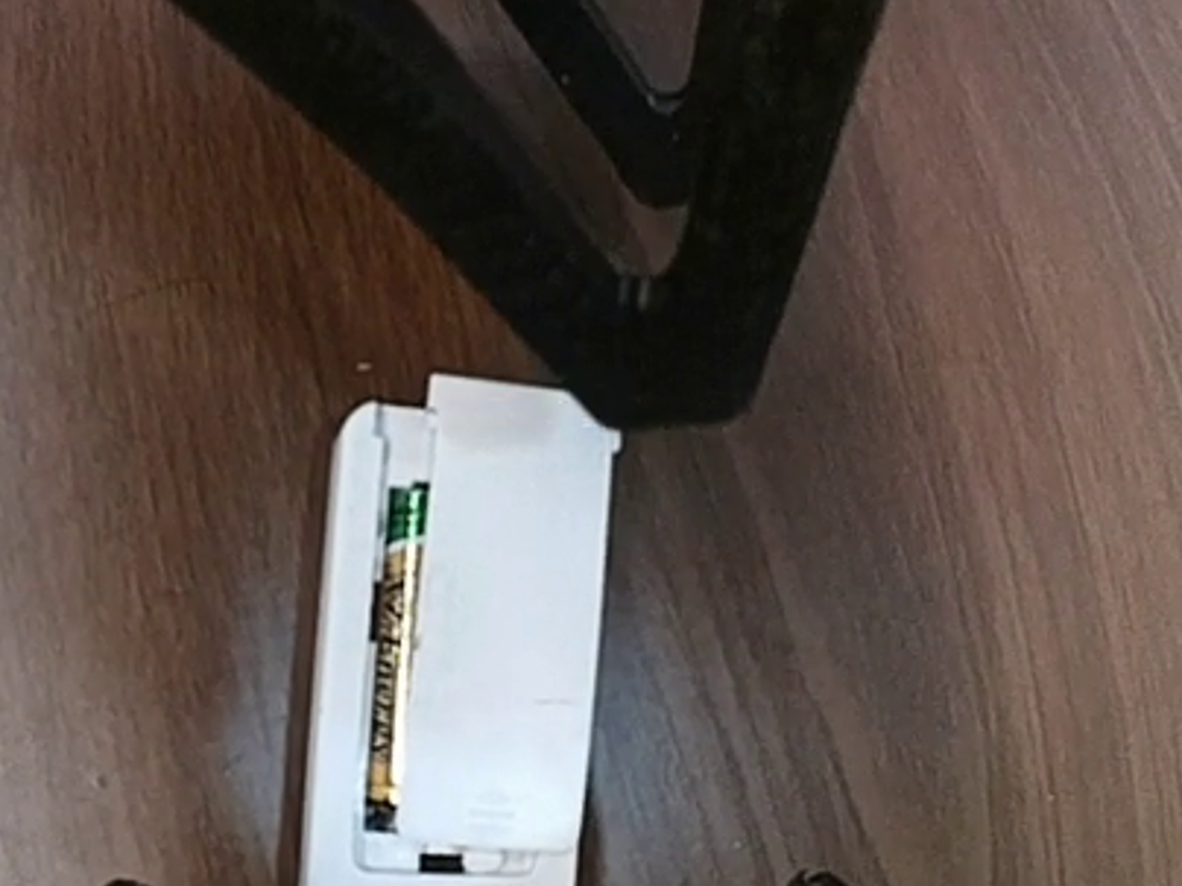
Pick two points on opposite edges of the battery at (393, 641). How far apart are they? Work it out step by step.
Physical size ≈ 4.4 cm
Edges: (377, 829), (407, 485)
Size in the image = √((407 - 377)² + (829 - 485)²) = 345 px
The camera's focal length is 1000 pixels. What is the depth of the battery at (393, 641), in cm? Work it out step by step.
Depth = focal length × physical size / size in the image = 1000 × 4.4 / 345 = 12.8 cm
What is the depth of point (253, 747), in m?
0.135
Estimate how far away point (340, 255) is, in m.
0.155
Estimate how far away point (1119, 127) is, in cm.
20.1
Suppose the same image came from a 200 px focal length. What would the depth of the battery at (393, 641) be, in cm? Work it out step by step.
Depth = focal length × physical size / size in the image = 200 × 4.4 / 345 = 2.6 cm
